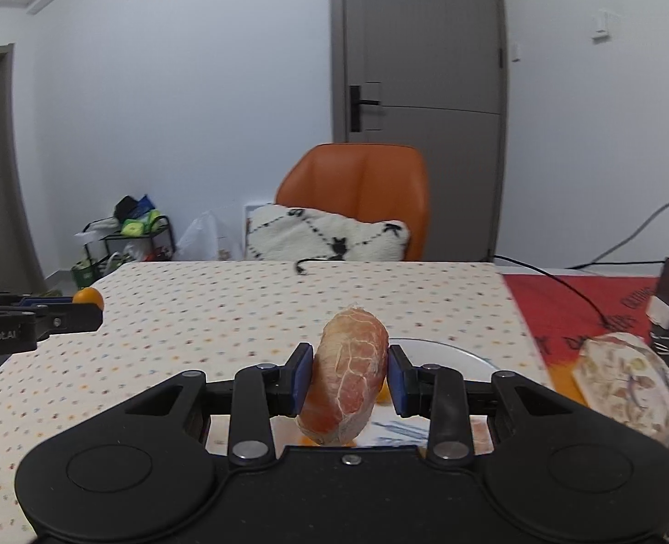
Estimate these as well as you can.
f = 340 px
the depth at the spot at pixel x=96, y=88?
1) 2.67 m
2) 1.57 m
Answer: 2
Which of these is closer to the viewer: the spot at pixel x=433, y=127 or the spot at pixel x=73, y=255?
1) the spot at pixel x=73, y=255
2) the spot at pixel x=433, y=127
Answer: 2
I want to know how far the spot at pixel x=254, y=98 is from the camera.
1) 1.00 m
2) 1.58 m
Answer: 2
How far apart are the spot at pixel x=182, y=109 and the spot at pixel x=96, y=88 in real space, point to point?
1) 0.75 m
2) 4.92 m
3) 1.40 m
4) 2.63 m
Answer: 1
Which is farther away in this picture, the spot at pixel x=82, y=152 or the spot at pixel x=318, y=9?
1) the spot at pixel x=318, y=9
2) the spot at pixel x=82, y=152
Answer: 2
